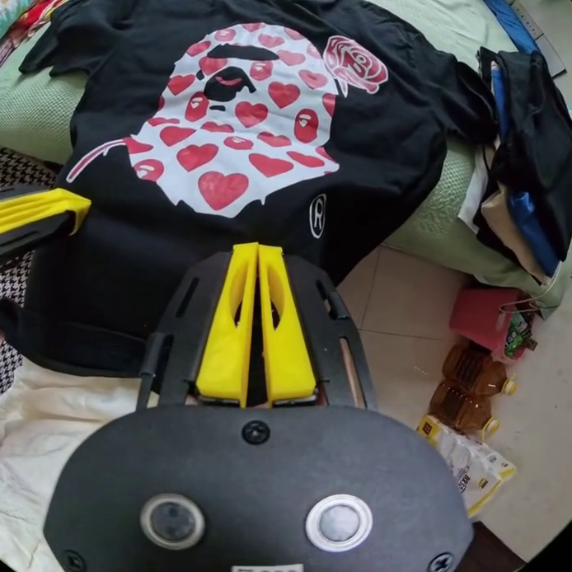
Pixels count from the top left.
Is it the case that the surface at (398, 88) is closer to the camera than the surface at (383, 362)?
Yes.

Report the depth value at the surface at (367, 197). Roughly is fine. Spell it out.
Twenty-four centimetres.

i need the depth for the surface at (309, 200)
Roughly is fine. Spell it out.
Nineteen centimetres.

Let me know the depth of the surface at (435, 368). Roughly is fine. Spell it out.
Ninety-one centimetres.

